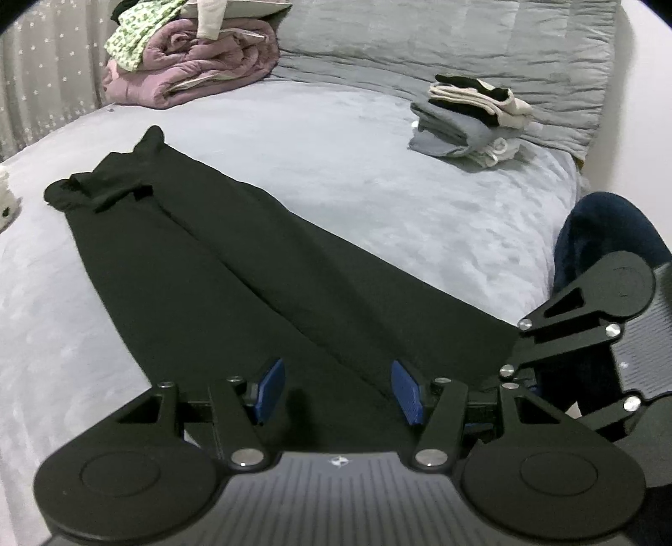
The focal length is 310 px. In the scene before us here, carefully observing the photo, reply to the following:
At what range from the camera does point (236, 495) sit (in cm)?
4.5

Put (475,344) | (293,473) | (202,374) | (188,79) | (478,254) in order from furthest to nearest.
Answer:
1. (188,79)
2. (478,254)
3. (475,344)
4. (202,374)
5. (293,473)

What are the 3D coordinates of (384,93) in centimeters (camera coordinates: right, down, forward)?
(13.4, -56.1, 76.0)

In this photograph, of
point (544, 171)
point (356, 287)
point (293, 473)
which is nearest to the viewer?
point (293, 473)

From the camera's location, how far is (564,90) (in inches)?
19.02

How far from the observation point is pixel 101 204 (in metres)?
0.308

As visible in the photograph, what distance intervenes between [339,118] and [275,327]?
0.540 metres

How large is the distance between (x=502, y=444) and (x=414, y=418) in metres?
0.046

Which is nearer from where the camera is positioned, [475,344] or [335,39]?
[475,344]

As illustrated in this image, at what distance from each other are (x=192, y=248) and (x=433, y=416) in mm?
250

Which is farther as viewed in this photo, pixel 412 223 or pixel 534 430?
pixel 412 223

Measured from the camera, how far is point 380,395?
0.182 metres

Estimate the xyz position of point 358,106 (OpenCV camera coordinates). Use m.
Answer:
(0.050, -0.447, 0.668)

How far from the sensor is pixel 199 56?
0.733 metres

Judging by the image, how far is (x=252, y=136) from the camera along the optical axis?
49.9cm

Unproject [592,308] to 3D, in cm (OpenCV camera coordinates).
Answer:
(13.2, 1.0, 12.1)

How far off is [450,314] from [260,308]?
0.142 meters

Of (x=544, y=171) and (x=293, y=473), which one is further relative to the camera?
(x=544, y=171)

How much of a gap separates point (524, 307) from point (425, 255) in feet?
0.348

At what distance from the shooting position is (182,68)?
0.713 metres

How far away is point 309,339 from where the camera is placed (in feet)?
0.687

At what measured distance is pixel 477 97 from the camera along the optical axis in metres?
0.398

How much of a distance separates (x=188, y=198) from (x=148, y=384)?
0.226 metres
